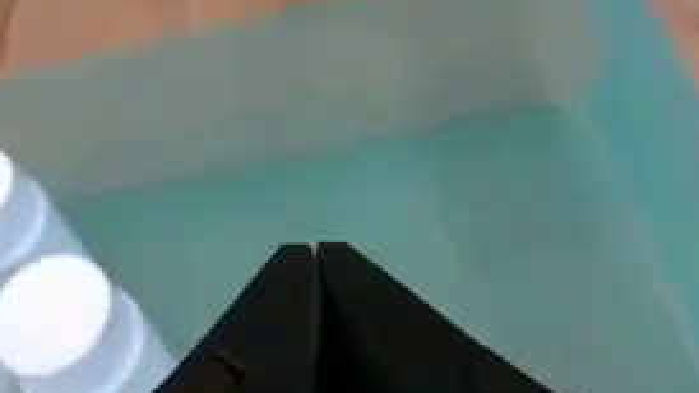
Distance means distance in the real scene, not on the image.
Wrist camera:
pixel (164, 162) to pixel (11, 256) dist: 9 cm
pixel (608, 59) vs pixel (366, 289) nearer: pixel (366, 289)
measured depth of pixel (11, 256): 25 cm
